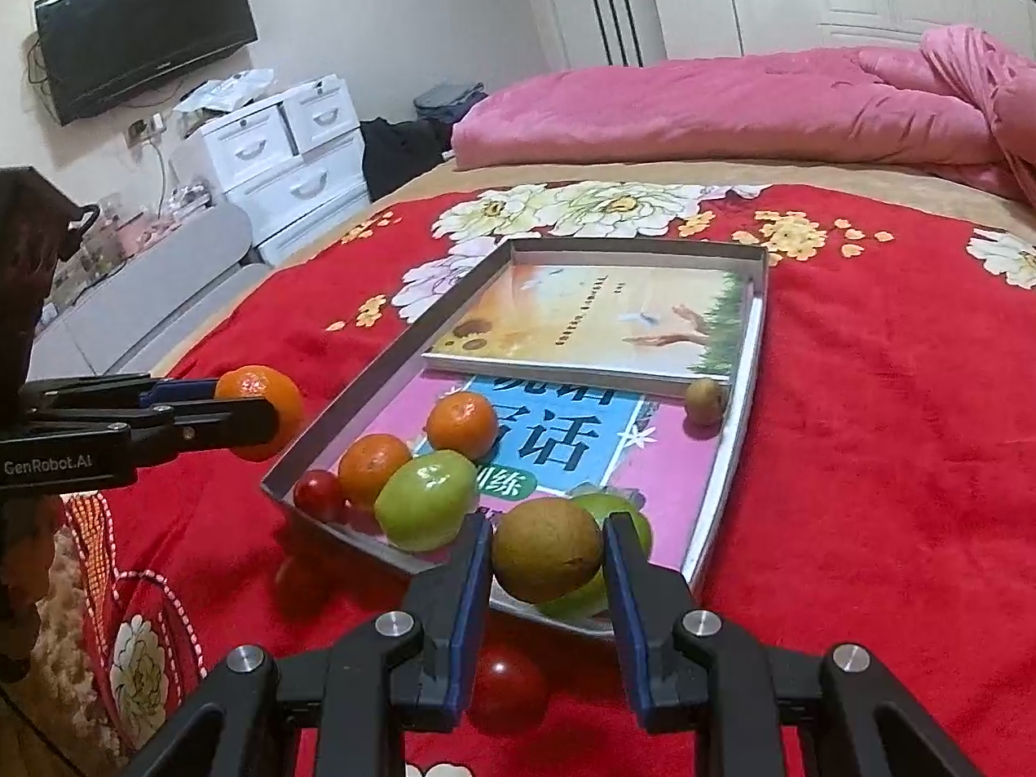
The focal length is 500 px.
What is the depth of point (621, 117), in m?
0.684
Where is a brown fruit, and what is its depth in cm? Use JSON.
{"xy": [548, 540], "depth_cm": 10.7}
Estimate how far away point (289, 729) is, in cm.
6.1
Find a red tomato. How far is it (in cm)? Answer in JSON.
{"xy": [508, 705], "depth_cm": 15.4}
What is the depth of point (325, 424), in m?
0.281
